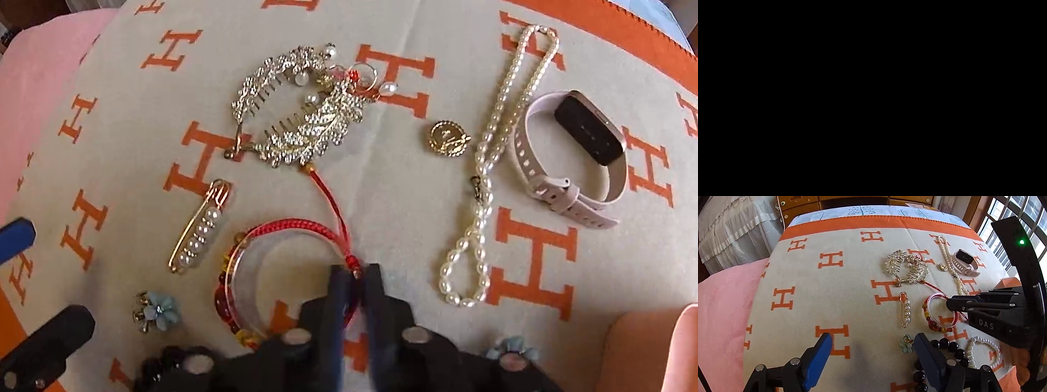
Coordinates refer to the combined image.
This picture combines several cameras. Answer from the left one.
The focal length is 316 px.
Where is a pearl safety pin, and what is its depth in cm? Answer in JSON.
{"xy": [199, 226], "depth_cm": 14.4}
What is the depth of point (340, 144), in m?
0.15
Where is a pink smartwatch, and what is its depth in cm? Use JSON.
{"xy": [576, 151], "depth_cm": 13.9}
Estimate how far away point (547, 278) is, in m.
0.12
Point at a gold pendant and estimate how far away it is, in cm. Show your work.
Location: (448, 139)
Edge pixels: (428, 130), (466, 147)
Span in pixels = sqrt((466 - 428)**2 + (147 - 130)**2) = 42 px
Real span ~ 2.0 cm
Distance from the camera = focal length * real span / span in pixels = 316 * 2.0 / 42 = 15.0 cm
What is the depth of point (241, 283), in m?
0.13
